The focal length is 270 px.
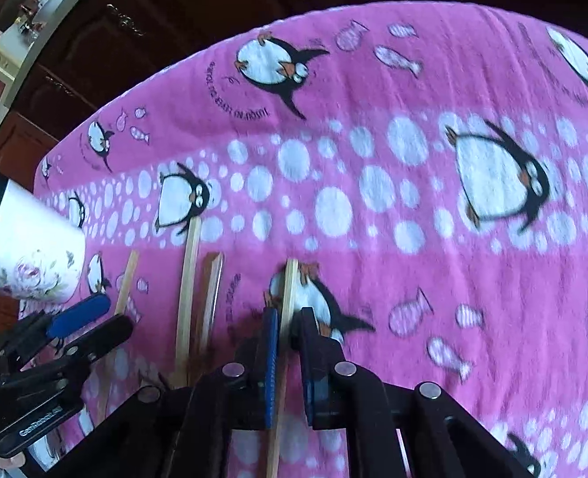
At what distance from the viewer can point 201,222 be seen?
0.528 ft

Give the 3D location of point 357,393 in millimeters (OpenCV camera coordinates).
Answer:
(17, 41, 63)

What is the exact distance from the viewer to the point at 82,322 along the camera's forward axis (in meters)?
0.158

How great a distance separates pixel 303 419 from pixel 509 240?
0.122m

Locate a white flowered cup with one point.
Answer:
(31, 260)

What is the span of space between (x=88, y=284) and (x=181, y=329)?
13.7cm

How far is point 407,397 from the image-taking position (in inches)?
2.56

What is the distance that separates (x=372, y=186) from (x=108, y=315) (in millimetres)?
207

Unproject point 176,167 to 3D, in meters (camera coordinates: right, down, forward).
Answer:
(-0.084, -0.053, 0.180)

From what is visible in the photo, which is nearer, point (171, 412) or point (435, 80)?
point (171, 412)

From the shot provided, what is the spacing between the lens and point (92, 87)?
61.1 cm

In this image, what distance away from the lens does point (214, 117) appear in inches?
6.15

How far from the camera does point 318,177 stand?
13.7 cm

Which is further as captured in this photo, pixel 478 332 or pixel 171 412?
pixel 478 332

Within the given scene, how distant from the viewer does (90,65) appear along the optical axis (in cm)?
52.2

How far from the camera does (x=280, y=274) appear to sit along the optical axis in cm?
13.2

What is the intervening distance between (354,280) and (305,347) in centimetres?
4.2

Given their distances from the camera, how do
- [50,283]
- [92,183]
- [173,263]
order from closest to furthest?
[173,263] < [50,283] < [92,183]
